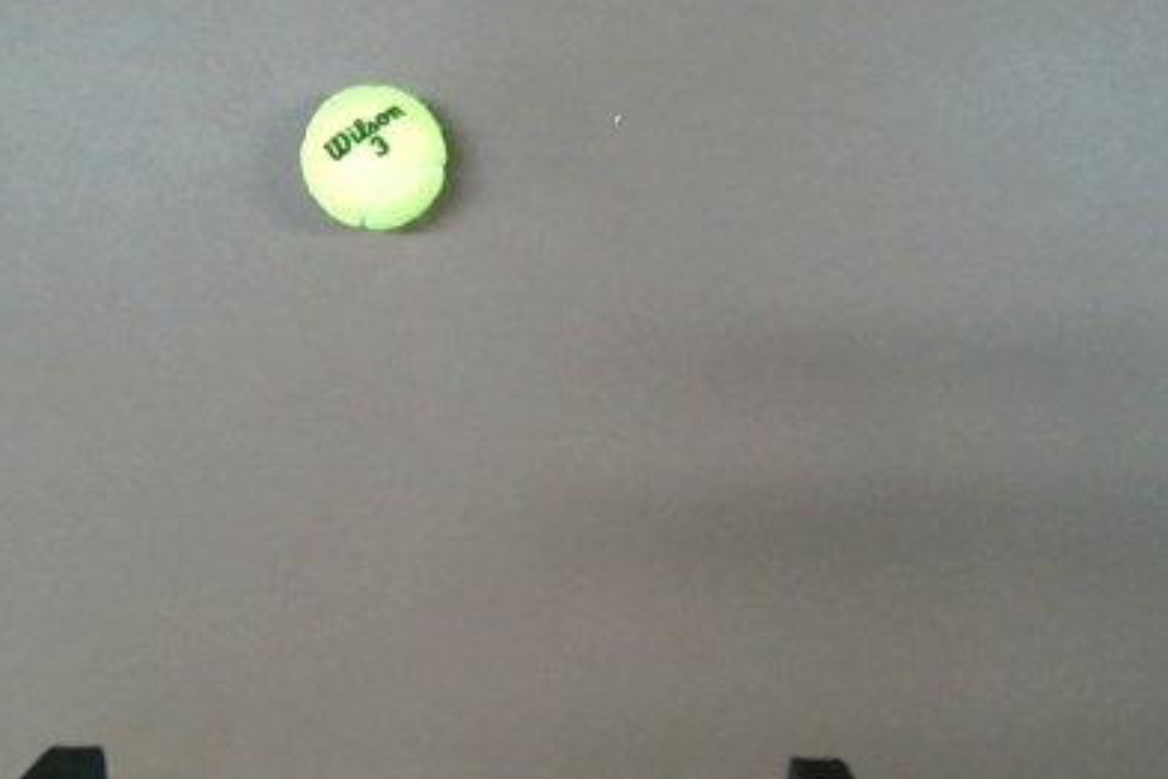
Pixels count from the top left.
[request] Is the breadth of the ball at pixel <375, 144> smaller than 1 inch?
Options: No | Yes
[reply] No
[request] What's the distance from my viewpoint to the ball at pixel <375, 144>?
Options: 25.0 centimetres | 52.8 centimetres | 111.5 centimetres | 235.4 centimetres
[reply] 52.8 centimetres
